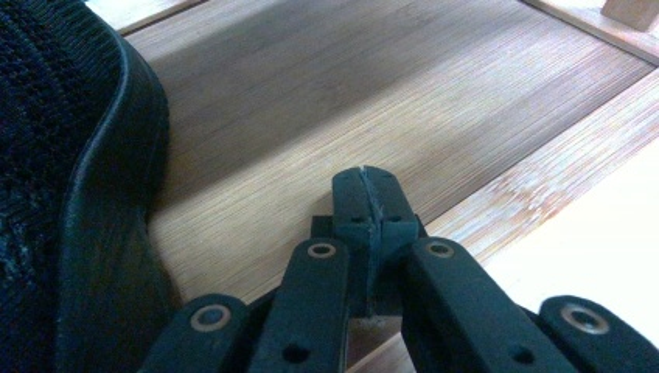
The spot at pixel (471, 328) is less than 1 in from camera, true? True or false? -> false
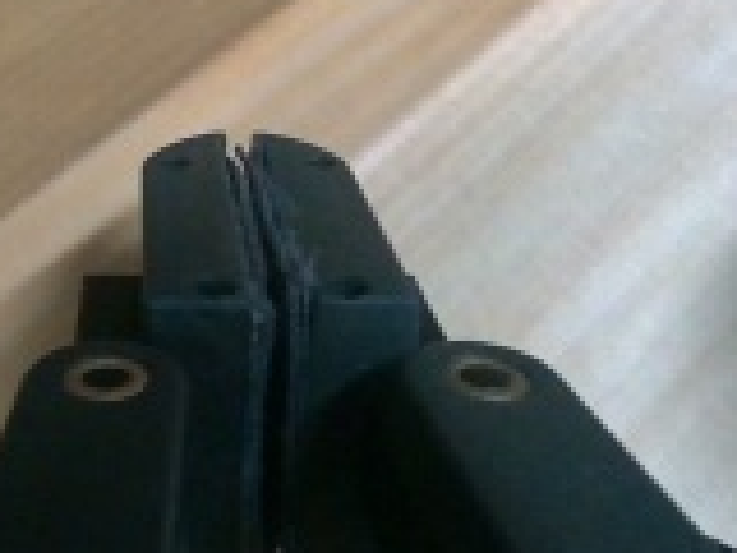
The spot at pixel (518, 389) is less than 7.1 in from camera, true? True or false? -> true
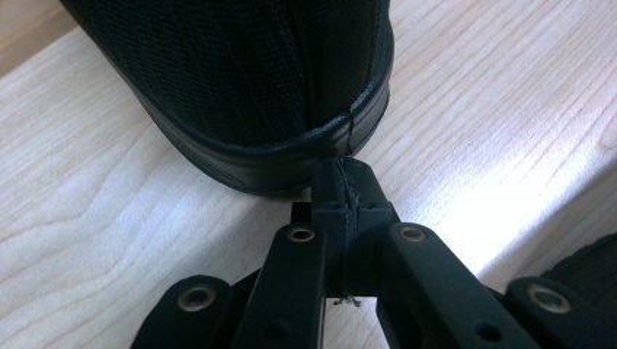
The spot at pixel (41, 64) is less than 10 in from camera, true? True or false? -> true
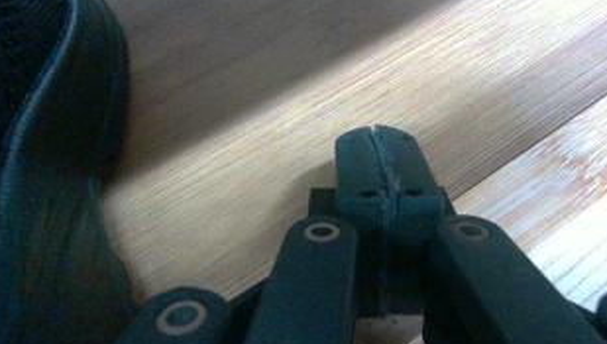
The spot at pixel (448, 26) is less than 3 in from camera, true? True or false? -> false
